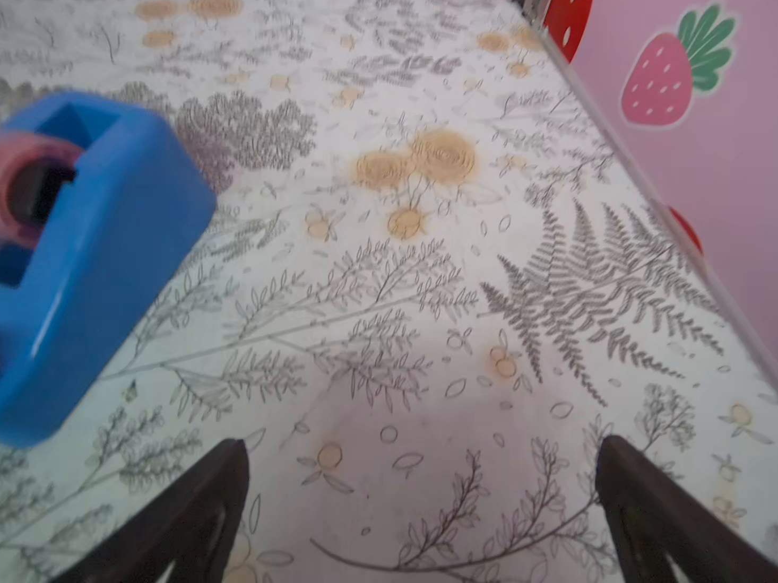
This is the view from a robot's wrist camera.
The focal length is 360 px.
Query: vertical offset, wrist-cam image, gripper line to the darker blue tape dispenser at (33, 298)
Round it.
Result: That's 1 inch up, gripper frame.
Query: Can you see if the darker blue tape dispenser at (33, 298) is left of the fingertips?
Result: yes
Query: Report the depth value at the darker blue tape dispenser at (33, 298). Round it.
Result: Its depth is about 5 inches.
